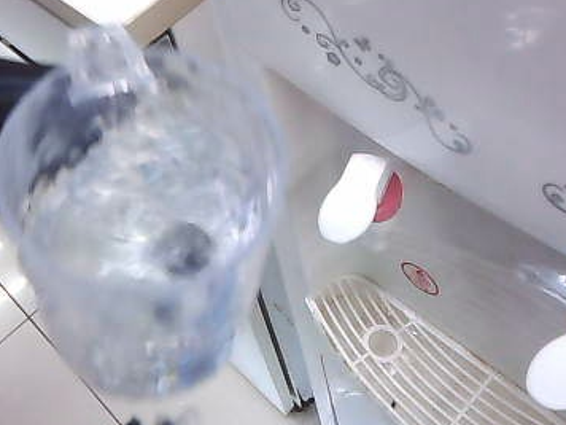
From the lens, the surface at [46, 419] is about 47.2 in away.
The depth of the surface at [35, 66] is 9.6 in.
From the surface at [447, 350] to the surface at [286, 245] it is 4.7 in.
